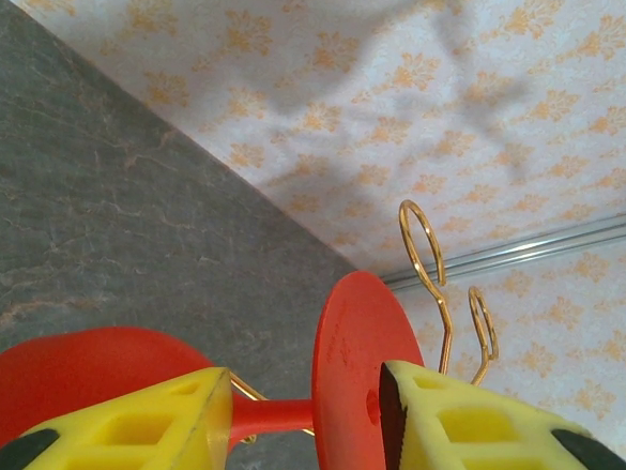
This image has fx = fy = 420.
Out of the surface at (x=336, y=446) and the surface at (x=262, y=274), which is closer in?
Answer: Between the surface at (x=336, y=446) and the surface at (x=262, y=274), the one more in the foreground is the surface at (x=336, y=446).
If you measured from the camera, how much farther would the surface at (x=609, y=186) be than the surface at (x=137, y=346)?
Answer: Along the viewing axis, the surface at (x=609, y=186) lies beyond the surface at (x=137, y=346) by 507 mm.
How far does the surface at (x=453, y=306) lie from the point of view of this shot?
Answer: The estimated depth of the surface at (x=453, y=306) from the camera is 863 mm.
